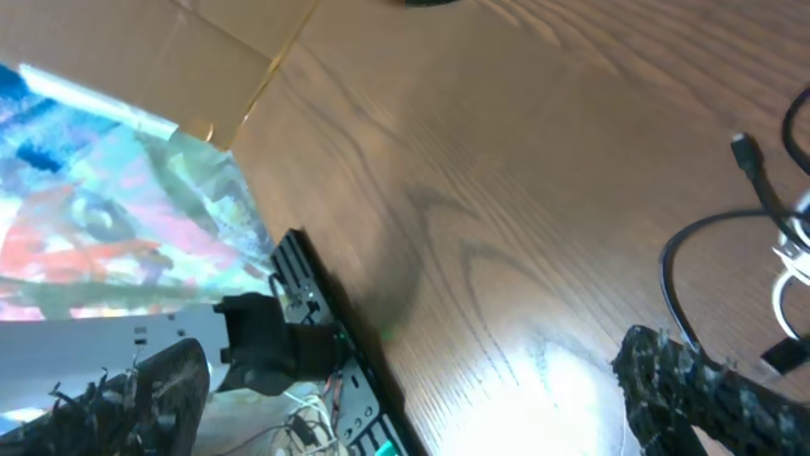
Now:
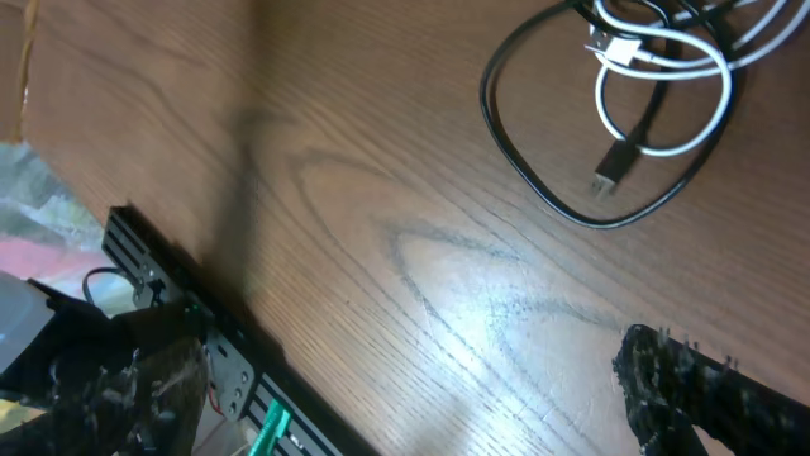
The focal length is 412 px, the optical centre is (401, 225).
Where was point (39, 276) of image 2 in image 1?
[191, 253]
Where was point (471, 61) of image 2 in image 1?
[657, 225]
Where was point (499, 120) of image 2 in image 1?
[671, 281]
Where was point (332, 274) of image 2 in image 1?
[473, 352]
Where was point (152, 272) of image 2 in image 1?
[312, 294]
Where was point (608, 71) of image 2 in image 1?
[792, 278]
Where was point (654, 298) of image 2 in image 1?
out of view
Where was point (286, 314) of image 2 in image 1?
[418, 371]
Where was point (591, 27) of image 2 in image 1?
[783, 236]
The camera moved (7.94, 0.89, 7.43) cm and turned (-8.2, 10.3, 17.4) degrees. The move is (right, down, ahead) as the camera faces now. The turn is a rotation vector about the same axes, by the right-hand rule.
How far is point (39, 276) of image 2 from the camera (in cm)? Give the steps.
Same point in image 1: (191, 253)
Lens distortion: small
Corrected for the turn = (191, 253) rotated by (8.2, -10.3, -17.4) degrees = (103, 275)
Disparity in x = 103 - 39 = 64 px
Pixels from centre = 103 - 401 = -298 px
Depth = (focal length · move right - pixels from centre · move ahead) / disparity = (412 · 7.94 - (-298) · 7.43) / 64 = (3271.28 - (-2214.14)) / 64 = 5485.42 / 64 = 85.7 cm
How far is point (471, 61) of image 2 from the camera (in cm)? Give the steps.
Same point in image 1: (657, 225)
Lens distortion: small
Corrected for the turn = (657, 225) rotated by (8.2, -10.3, -17.4) degrees = (550, 108)
Disparity in x = 550 - 471 = 79 px
Pixels from centre = 550 - 401 = 149 px
Depth = (focal length · move right - pixels from centre · move ahead) / disparity = (412 · 7.94 - 149 · 7.43) / 79 = (3271.28 - 1107.07) / 79 = 2164.21 / 79 = 27.4 cm
